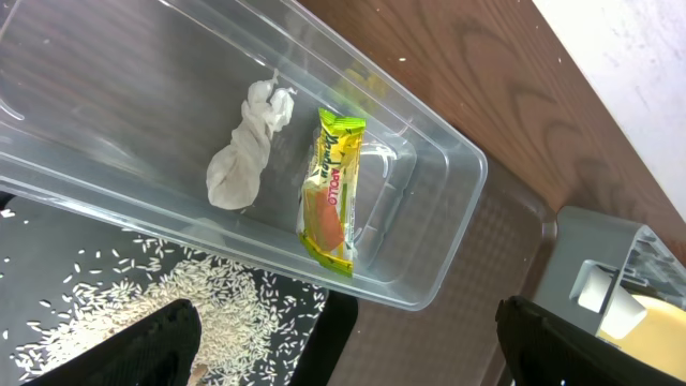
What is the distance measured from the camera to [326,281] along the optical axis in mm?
217

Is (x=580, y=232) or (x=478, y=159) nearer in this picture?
(x=478, y=159)

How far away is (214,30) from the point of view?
25.0cm

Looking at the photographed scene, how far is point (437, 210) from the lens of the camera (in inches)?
11.28

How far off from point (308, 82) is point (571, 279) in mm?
445

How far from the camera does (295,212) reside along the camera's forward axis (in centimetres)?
30.7

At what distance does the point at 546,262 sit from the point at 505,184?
15.6 cm

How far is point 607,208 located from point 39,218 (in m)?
0.751

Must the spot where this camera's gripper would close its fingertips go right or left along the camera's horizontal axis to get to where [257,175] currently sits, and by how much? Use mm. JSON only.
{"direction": "left", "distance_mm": 64}

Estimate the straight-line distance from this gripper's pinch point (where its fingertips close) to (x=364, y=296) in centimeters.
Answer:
14.5

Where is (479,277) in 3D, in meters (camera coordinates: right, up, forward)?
(0.175, -0.109, 0.452)

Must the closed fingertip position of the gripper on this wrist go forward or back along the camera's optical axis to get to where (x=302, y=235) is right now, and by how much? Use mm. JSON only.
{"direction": "forward", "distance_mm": 136}

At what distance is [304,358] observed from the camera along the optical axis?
13.21 inches

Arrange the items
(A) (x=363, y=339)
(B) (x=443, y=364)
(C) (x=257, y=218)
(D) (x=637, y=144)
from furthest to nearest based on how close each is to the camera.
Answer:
(D) (x=637, y=144) > (B) (x=443, y=364) > (A) (x=363, y=339) > (C) (x=257, y=218)

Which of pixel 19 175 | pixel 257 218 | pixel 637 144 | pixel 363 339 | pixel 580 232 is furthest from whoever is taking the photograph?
pixel 637 144

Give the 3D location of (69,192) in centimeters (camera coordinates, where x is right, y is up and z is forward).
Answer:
(-17.0, 0.1, 21.2)

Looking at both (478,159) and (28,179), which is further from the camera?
(478,159)

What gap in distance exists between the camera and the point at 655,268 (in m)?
0.583

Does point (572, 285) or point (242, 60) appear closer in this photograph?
point (242, 60)

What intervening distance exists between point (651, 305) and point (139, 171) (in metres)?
0.687

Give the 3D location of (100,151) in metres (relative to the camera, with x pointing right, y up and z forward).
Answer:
(-0.163, 0.028, 0.229)

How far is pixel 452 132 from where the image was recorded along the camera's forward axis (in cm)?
24.9

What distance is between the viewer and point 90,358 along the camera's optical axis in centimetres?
6.2

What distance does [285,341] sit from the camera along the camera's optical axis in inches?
12.70

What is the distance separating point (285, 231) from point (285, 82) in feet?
0.411

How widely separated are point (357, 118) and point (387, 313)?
0.214 meters

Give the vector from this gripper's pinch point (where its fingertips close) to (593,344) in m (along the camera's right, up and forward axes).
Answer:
(0.048, 0.005, -0.030)
